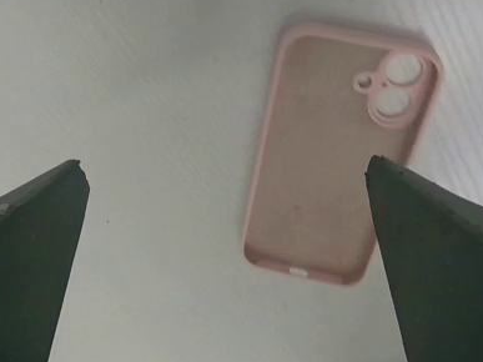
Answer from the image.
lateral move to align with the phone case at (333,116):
right: 5.3 cm
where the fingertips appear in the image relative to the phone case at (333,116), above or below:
below
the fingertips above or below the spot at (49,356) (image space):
above
